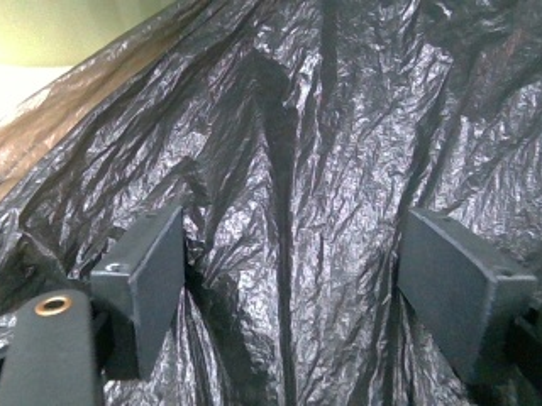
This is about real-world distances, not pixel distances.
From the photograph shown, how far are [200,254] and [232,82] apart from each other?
7.6cm

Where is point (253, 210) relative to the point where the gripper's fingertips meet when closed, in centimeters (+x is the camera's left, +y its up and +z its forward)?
(1.0, 0.4, 0.5)

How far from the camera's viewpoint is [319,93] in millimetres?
146

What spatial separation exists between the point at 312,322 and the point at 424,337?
29mm

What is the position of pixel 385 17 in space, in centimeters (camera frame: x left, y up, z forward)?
(-5.2, 8.4, 16.8)

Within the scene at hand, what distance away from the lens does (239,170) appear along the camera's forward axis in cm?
12.7

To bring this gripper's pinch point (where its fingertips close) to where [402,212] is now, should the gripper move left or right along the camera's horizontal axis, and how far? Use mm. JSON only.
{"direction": "right", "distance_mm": 38}

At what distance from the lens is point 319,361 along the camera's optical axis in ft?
0.311

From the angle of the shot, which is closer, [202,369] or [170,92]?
[202,369]

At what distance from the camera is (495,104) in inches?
5.74

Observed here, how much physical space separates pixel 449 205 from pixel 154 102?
11.2 centimetres

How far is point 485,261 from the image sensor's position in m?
0.074

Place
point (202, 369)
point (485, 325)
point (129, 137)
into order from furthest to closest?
1. point (129, 137)
2. point (202, 369)
3. point (485, 325)

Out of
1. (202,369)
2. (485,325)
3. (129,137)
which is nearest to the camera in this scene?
(485,325)

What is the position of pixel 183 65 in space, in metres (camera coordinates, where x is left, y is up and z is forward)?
(0.037, 0.058, 0.152)

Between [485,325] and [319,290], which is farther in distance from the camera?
[319,290]

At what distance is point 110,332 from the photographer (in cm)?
6.7

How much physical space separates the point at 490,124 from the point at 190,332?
128 mm

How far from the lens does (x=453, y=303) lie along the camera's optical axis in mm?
80

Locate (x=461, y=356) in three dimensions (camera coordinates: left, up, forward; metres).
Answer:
(-0.039, -0.031, 0.077)

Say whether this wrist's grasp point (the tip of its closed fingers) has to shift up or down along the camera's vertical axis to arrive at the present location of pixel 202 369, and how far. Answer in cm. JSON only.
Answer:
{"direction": "down", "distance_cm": 3.7}

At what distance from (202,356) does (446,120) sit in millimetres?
118

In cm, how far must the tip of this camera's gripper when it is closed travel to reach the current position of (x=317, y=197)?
1.7

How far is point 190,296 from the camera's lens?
4.11 inches

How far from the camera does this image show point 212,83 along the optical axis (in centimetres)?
14.9
